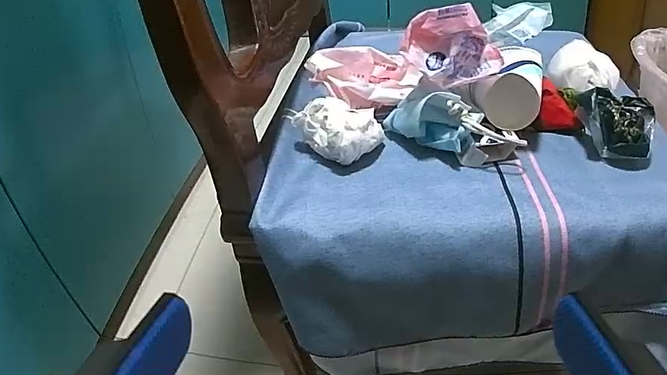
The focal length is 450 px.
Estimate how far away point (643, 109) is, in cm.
34.7
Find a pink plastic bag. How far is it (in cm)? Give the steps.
Pixel: (446, 43)
Edges: (436, 8), (461, 84)
Size in pixels = sqrt((461 - 436)^2 + (84 - 8)^2) = 80 px
Actual size: about 6.5 cm
Depth = focal length * actual size / size in pixels = 450 * 6.5 / 80 = 36.6 cm
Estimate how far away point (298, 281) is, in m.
0.333
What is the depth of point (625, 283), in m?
0.318
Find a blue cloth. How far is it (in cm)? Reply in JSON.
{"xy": [406, 244], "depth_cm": 31.7}
